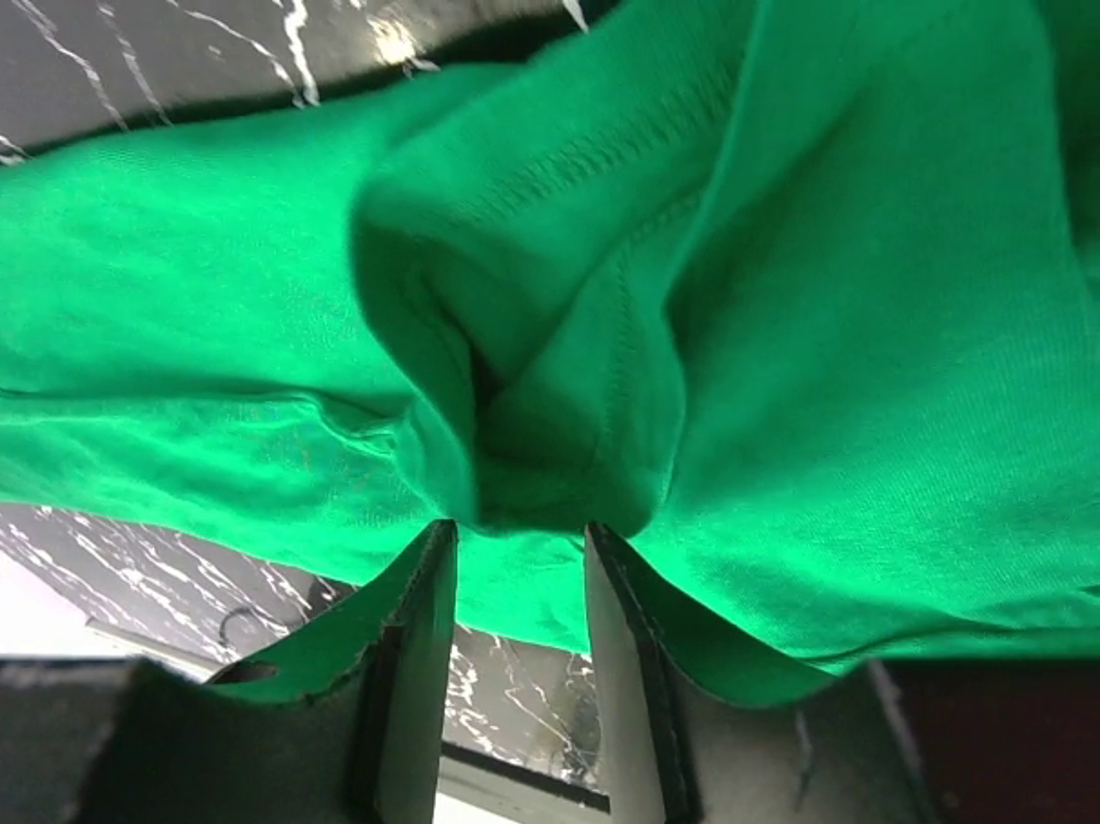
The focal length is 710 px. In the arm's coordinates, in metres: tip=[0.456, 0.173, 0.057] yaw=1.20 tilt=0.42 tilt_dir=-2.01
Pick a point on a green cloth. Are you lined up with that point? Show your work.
Green cloth: pixel (726, 280)
Spot straight below the gripper: (568, 442)
Offset right in the image ≈ 0.026 m
Offset up in the image ≈ 0.052 m
Image right, in the arm's axes = (cos(yaw), sin(yaw)) = (cos(1.20), sin(1.20)) = (0.362, 0.932)
Image up, in the arm's axes = (-sin(yaw), cos(yaw)) = (-0.932, 0.362)
Move = offset right × image right + offset up × image up = 0.026 × (0.362, 0.932) + 0.052 × (-0.932, 0.362) = (-0.039, 0.043) m
New position = tip + move = (0.456, 0.173) + (-0.039, 0.043) = (0.417, 0.216) m
Distance to move = √((-0.039)² + 0.043²) = 0.058 m
Lined up (within 0.02 m)? 0.058 ≥ 0.02, so no
